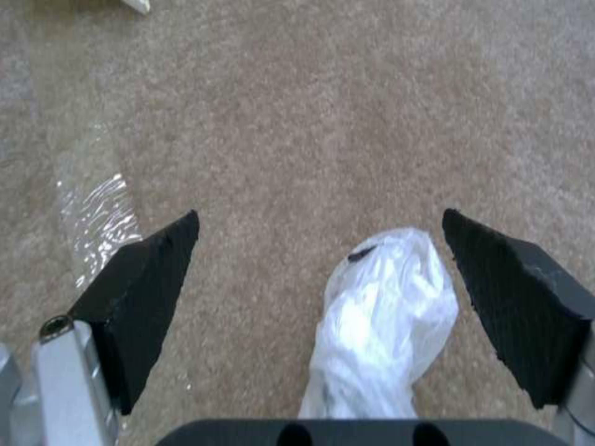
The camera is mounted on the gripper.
Is it more than 8.5 centimeters from the camera to the wad at (384, 316)? (Y/N)
Y
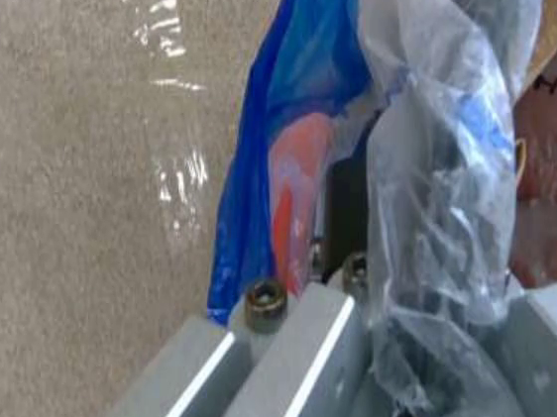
Is it more than 70 centimeters from the camera to the surface at (33, 309)? (Y/N)
N
